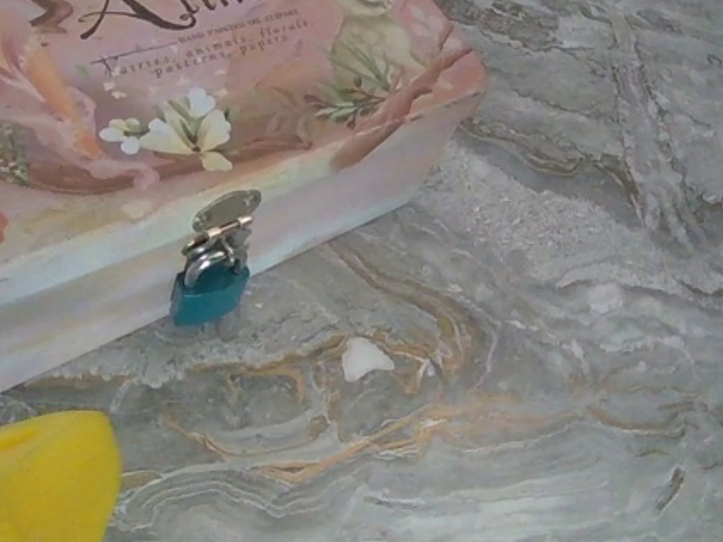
Prompt: After a horizontal flip of this photo, the gripper would be on which side of the padlock: right or left?
Response: left

Prompt: Would nudging the padlock a little to the left in the camera's view make the gap between the padlock and the gripper larger or smaller?
Response: larger

